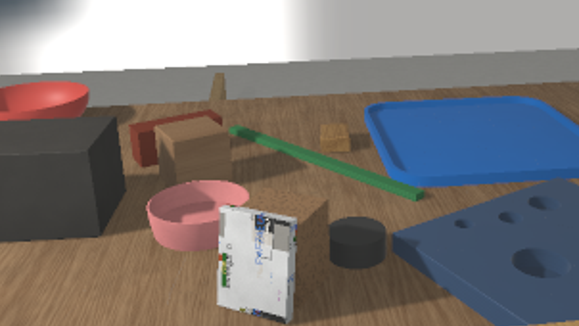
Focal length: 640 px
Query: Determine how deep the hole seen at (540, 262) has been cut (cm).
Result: 1.6 cm
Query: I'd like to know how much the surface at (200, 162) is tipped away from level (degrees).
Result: 90 degrees
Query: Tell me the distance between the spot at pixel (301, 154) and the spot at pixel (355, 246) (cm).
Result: 23.8 cm
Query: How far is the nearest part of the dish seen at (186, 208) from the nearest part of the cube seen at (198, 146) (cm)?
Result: 3.1 cm
